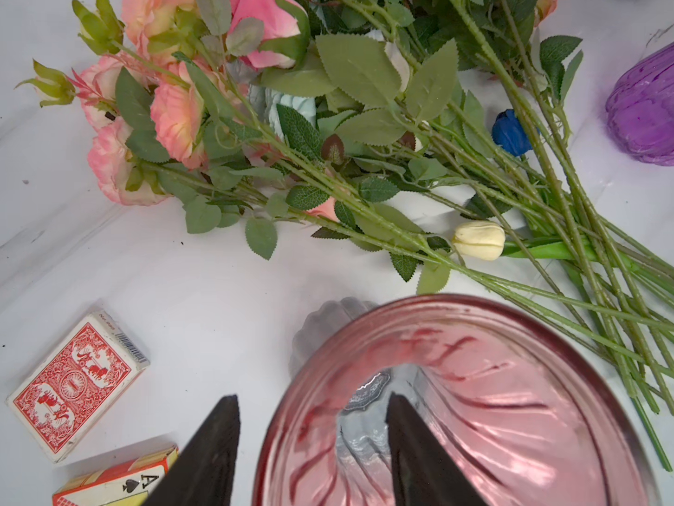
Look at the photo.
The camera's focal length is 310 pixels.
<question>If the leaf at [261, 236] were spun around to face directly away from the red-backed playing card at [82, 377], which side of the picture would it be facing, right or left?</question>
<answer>right</answer>
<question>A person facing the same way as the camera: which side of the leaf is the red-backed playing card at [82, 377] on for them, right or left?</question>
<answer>left</answer>
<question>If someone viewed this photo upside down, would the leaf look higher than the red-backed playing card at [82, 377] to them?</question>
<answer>no</answer>
